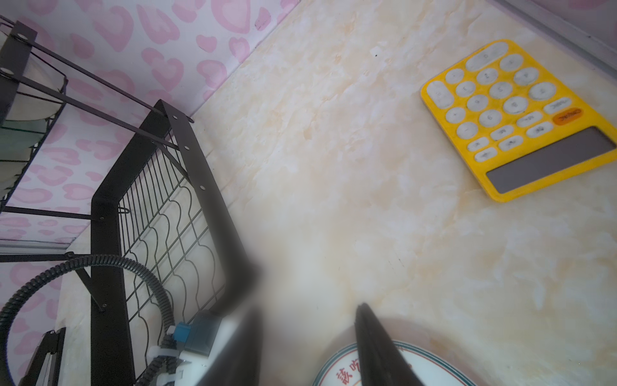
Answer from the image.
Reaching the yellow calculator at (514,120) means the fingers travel eighteen centimetres right, six centimetres up and thirteen centimetres forward.
